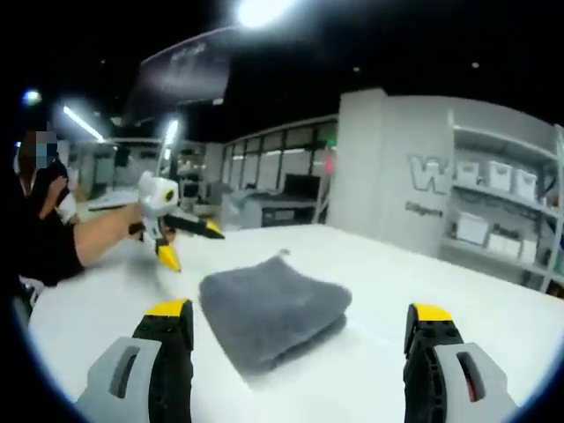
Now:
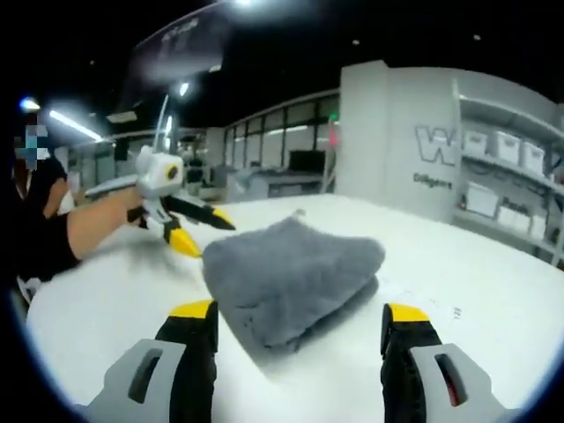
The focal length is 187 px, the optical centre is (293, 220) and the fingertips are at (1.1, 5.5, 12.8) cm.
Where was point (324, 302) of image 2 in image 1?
[296, 334]
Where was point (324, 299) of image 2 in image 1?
[296, 332]
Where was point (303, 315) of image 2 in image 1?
[279, 343]
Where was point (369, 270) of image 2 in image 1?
[337, 311]
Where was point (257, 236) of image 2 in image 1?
[246, 273]
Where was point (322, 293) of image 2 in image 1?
[296, 327]
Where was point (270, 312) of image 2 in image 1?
[253, 338]
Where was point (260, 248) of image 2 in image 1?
[248, 285]
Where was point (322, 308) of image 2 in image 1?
[294, 339]
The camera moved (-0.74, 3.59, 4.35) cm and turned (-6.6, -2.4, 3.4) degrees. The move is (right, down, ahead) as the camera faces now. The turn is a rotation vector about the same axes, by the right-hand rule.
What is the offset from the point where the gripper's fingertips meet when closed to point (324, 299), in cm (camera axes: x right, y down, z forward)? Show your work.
Match in image 1: (296, 332)
Lens distortion: too large to triangulate
Depth by eye: about 15.1 cm
Right of the camera: about 2.7 cm
Down from the camera: about 6.8 cm
Offset = (right, down, depth) - fingertips = (2.7, 6.8, 15.1) - (1.1, 5.5, 12.8) = (1.6, 1.3, 2.3) cm
Between the fingers? no
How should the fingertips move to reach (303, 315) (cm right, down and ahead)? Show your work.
Match in image 1: (279, 343)
Lens distortion: too large to triangulate
Depth by eye: about 13.8 cm
Right of the camera: about 0.8 cm
Down from the camera: about 7.7 cm
Offset = (right, down, depth) - fingertips = (0.8, 7.7, 13.8) - (1.1, 5.5, 12.8) = (-0.3, 2.2, 1.0) cm
Between the fingers? no
